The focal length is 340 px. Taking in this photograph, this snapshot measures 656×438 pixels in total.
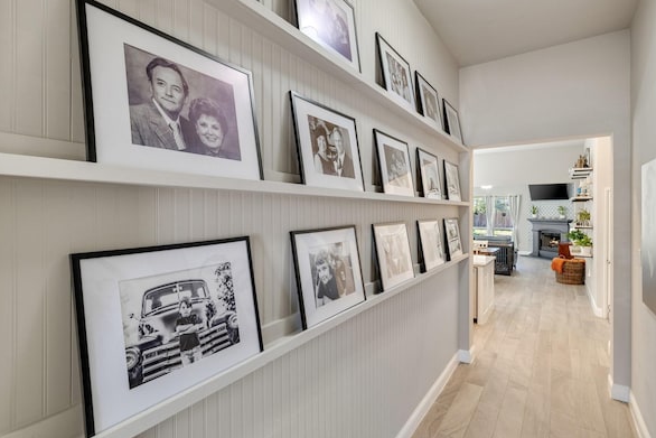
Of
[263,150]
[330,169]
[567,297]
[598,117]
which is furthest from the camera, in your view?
[567,297]

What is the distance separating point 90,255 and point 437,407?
274 cm

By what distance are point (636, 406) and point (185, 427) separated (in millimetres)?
3163

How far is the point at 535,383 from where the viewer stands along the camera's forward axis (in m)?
2.98

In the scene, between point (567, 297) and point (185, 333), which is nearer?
point (185, 333)

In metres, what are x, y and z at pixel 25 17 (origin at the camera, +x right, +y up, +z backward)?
(-0.55, 0.37, -0.63)

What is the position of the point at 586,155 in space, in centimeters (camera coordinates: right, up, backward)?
(520, 129, -675)

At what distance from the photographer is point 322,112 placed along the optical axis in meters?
1.37

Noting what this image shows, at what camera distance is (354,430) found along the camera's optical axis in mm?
1675

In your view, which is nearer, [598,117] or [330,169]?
[330,169]

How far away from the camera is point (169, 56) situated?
0.84 meters

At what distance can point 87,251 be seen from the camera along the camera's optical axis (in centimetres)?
72

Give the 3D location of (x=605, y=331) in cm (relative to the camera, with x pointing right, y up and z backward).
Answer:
(349, -141, -426)

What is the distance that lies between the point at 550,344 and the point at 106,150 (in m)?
4.60

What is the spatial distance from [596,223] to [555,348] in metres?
2.70

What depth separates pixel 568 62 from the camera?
2.93m

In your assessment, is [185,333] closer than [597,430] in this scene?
Yes

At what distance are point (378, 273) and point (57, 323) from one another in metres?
1.35

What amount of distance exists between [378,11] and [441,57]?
1.26m

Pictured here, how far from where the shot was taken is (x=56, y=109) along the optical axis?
2.22 feet

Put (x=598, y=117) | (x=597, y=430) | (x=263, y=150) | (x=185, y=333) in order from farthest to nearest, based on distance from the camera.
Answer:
(x=598, y=117)
(x=597, y=430)
(x=263, y=150)
(x=185, y=333)

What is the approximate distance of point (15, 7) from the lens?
621 mm

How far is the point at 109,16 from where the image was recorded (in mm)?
719
